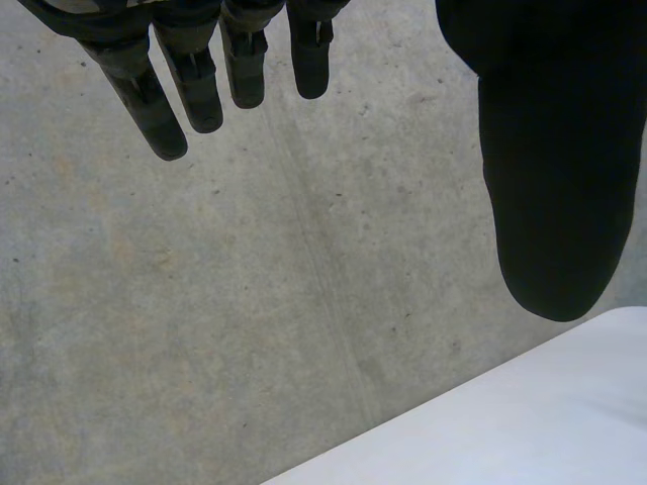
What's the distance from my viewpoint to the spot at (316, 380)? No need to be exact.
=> I'd say 28 in.
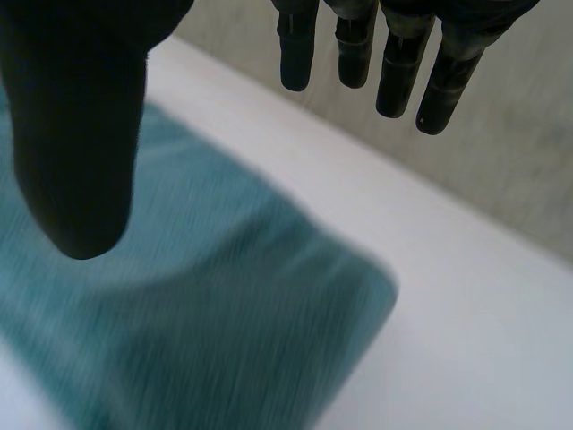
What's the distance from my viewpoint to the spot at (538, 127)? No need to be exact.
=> I'd say 21 in.
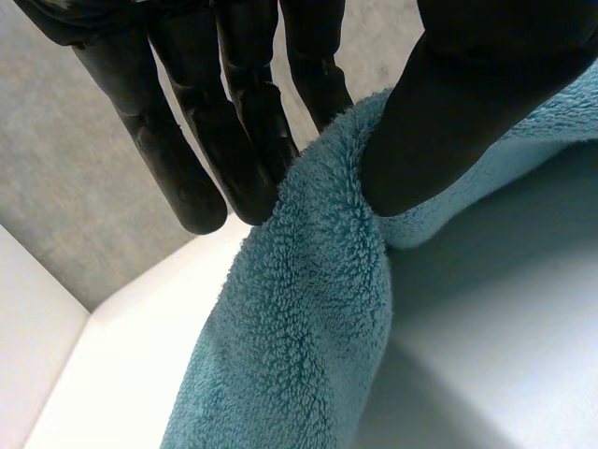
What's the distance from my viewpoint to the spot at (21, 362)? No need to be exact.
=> I'd say 20 in.
